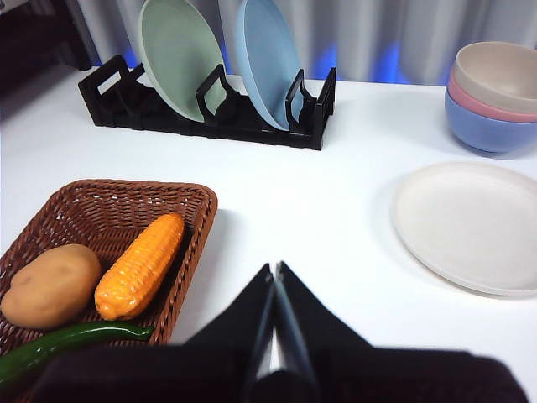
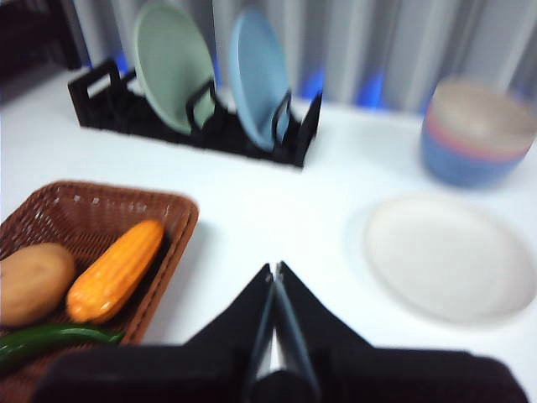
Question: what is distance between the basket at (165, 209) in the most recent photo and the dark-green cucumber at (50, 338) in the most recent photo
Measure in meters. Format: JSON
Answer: {"value_m": 0.171}

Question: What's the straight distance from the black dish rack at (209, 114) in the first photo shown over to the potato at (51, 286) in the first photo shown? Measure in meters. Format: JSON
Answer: {"value_m": 0.363}

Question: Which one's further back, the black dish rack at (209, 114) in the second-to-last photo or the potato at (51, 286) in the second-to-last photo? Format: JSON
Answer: {"value": "black dish rack"}

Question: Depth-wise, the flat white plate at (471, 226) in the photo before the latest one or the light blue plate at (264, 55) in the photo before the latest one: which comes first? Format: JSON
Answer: {"value": "flat white plate"}

